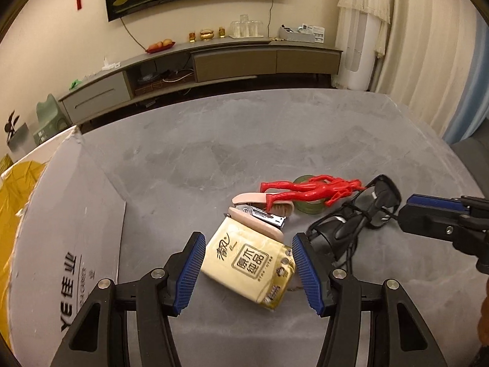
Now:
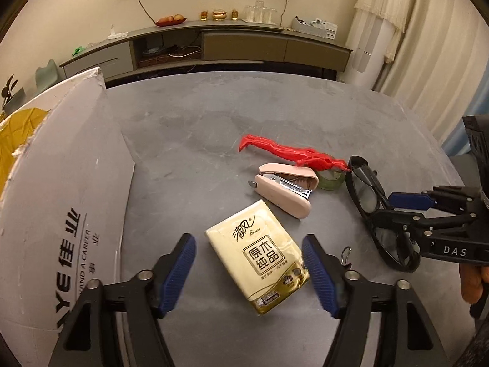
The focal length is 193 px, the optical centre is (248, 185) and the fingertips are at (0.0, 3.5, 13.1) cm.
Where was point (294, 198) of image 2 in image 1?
[264, 228]
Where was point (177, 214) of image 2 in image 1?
[163, 247]
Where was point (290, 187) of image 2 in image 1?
[263, 217]
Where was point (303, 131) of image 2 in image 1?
[283, 151]
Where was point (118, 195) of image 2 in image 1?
[110, 235]
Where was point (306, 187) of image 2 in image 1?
[281, 214]
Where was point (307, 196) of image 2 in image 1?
[280, 223]
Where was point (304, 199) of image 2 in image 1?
[276, 227]
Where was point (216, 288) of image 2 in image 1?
[199, 313]
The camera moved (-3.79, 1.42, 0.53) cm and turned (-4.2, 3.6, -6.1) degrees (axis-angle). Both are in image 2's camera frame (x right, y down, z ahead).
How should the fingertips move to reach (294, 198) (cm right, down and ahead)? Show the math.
Same point in image 1: (264, 228)
Lens distortion: small
Corrected for the turn = (264, 228) rotated by (4.2, -3.6, 6.1) degrees = (248, 214)
Disparity in x = 248 - 294 = -46 px
Pixels from centre = 248 - 248 = 0 px
Depth = (focal length · move right - pixels from centre · move ahead) / disparity = (193 · (-3.79) - 0 · 0.53) / (-46) = (-731.47 - 0) / (-46) = -731.47 / (-46) = 15.9 cm
Right of the camera = (x - centre x) · depth / focal length = (294 - 248) · 15.9 / 193 = 3.8 cm
Down from the camera = (y - centre y) · depth / focal length = (198 - 185) · 15.9 / 193 = 1.1 cm
From the fingertips = (right, down, depth) - fingertips = (3.8, 1.1, 15.9) - (0.0, 3.5, 13.1) = (3.8, -2.4, 2.8) cm
Between the fingers? no
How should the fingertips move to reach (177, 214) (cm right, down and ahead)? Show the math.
Same point in image 1: (163, 247)
Lens distortion: too large to triangulate
Depth by eye ≈ 16.4 cm
Right of the camera ≈ -6.4 cm
Down from the camera ≈ 2.6 cm
From the fingertips = (right, down, depth) - fingertips = (-6.4, 2.6, 16.4) - (0.0, 3.5, 13.1) = (-6.4, -0.9, 3.3) cm
Between the fingers? no
